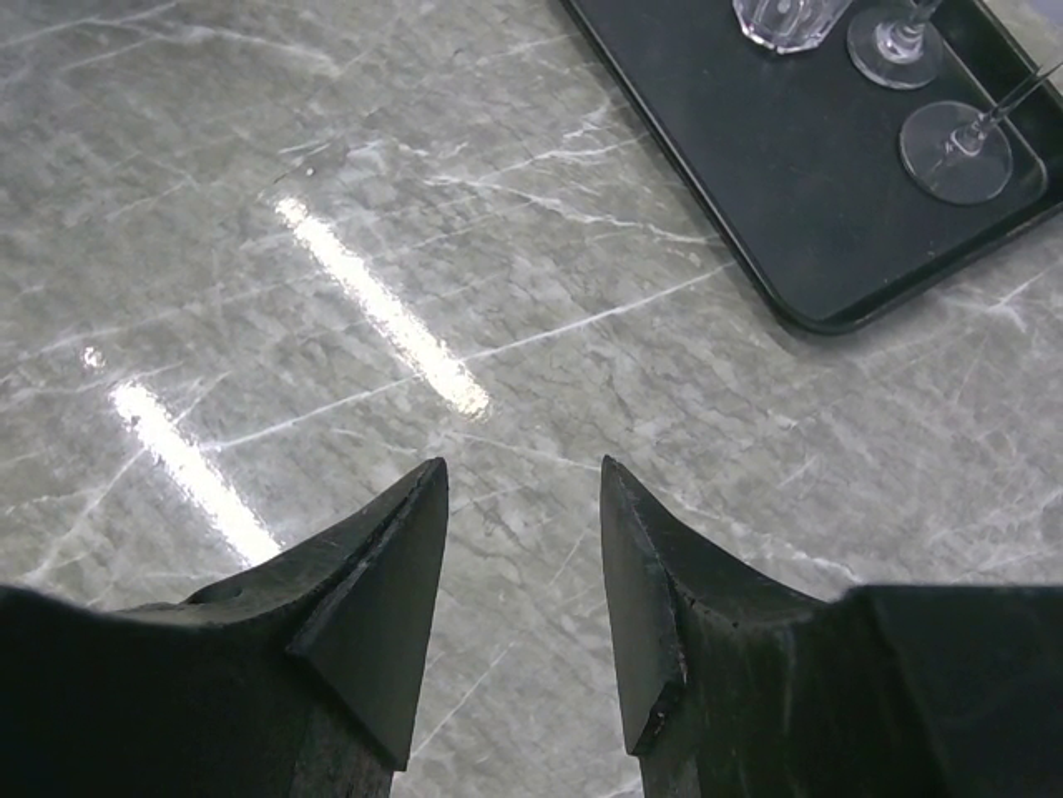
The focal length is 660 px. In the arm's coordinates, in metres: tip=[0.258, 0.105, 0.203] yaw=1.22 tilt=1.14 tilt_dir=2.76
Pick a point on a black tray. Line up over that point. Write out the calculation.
Black tray: pixel (781, 142)
Spot straight below the gripper: (514, 530)
Gap right in the picture ≈ 0.161 m
Gap up in the picture ≈ 0.237 m
Picture right, in the arm's axes = (cos(yaw), sin(yaw)) = (cos(1.22), sin(1.22)) = (0.344, 0.939)
Picture up, in the arm's axes = (-sin(yaw), cos(yaw)) = (-0.939, 0.344)
Move = gap right · picture right + gap up · picture up = 0.161 · (0.344, 0.939) + 0.237 · (-0.939, 0.344) = (-0.167, 0.233) m
New position = tip + move = (0.258, 0.105) + (-0.167, 0.233) = (0.091, 0.338) m
Distance to move = √((-0.167)² + 0.233²) = 0.287 m
Lined up before moving (within 0.02 m)? 0.287 ≥ 0.02, so no
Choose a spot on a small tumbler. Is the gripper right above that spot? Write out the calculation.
Small tumbler: pixel (806, 24)
Spot straight below the gripper: (514, 530)
Gap right in the picture ≈ 0.178 m
Gap up in the picture ≈ 0.313 m
Picture right, in the arm's axes = (cos(yaw), sin(yaw)) = (cos(1.22), sin(1.22)) = (0.344, 0.939)
Picture up, in the arm's axes = (-sin(yaw), cos(yaw)) = (-0.939, 0.344)
Move = gap right · picture right + gap up · picture up = 0.178 · (0.344, 0.939) + 0.313 · (-0.939, 0.344) = (-0.233, 0.275) m
New position = tip + move = (0.258, 0.105) + (-0.233, 0.275) = (0.025, 0.380) m
Distance to move = √((-0.233)² + 0.275²) = 0.360 m
Lined up (within 0.02 m)? 0.360 ≥ 0.02, so no
